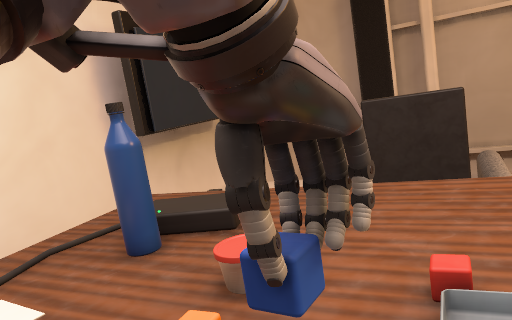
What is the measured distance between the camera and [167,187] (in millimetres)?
2126

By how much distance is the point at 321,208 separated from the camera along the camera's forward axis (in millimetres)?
302

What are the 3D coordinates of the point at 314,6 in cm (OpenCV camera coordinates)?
(54.9, -143.9, 378.0)

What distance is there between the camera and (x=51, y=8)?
0.501 feet

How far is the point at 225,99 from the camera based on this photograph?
0.654 feet

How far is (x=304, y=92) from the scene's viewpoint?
0.198 metres

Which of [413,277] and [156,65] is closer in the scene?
[413,277]

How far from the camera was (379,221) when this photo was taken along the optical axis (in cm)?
76.6

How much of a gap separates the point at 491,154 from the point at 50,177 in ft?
7.375

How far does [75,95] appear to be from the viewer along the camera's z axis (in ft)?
5.401

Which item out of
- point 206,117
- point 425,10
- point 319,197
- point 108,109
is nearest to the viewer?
point 319,197

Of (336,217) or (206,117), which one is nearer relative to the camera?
(336,217)

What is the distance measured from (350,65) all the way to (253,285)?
12.196 feet

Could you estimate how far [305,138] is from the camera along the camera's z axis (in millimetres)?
274

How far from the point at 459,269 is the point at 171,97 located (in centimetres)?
157.6

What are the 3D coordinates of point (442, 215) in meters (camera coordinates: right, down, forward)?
(0.345, 0.103, 0.745)

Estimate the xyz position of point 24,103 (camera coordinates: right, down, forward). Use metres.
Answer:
(-0.830, -0.203, 1.446)

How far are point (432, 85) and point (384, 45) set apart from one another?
519 mm

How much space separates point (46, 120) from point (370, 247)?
1.336 m

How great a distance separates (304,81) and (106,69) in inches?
70.61

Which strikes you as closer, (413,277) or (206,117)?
(413,277)

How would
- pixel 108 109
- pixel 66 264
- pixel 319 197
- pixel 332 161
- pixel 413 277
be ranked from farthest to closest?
pixel 66 264 > pixel 108 109 > pixel 413 277 > pixel 319 197 > pixel 332 161

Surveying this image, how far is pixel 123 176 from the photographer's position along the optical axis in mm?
756
